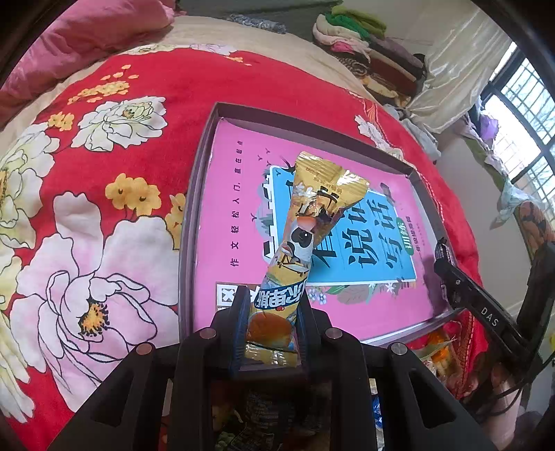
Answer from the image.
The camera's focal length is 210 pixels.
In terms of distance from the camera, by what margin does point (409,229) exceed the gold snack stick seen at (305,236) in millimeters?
136
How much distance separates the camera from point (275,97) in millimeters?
283
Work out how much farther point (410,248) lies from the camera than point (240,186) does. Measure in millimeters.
45
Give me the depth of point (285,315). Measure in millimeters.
90
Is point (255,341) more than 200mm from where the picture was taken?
no
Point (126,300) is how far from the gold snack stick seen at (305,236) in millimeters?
111
